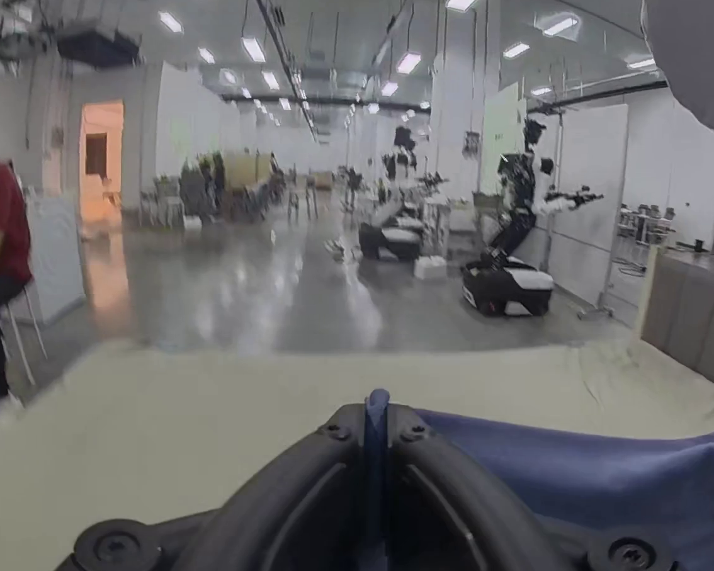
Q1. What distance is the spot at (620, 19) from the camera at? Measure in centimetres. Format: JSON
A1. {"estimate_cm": 493.1}

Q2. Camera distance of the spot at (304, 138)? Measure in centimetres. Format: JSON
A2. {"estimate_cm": 744.2}

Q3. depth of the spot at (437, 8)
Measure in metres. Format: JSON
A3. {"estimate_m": 5.392}

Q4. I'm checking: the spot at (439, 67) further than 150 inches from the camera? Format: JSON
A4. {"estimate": true}

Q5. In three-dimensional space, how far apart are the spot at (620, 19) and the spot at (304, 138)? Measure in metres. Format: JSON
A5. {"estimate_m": 7.912}

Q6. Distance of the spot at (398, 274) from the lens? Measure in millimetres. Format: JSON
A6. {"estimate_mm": 3722}

